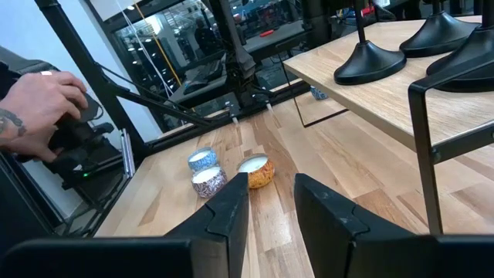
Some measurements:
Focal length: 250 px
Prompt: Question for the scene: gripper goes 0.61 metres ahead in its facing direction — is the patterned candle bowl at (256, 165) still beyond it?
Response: no

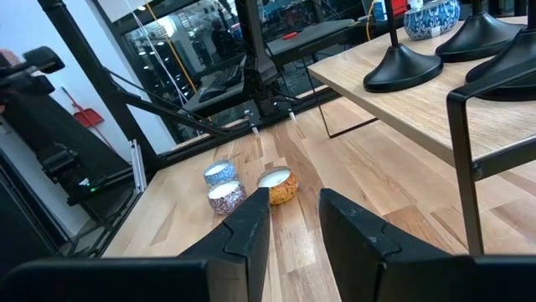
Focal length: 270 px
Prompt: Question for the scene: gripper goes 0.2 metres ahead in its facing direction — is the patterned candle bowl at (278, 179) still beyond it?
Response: yes

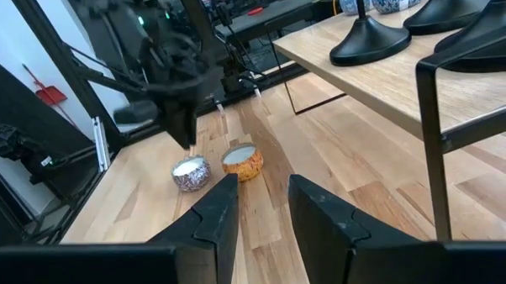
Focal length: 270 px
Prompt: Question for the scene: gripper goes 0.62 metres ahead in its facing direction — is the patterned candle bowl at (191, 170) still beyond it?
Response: no

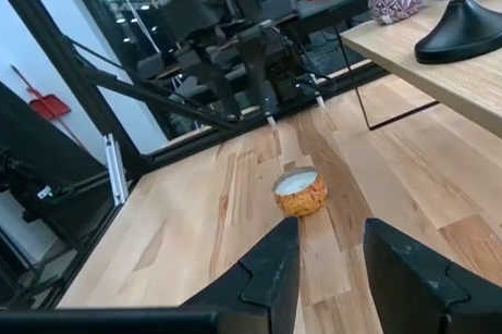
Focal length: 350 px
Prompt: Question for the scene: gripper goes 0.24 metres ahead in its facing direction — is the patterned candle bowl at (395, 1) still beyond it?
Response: yes

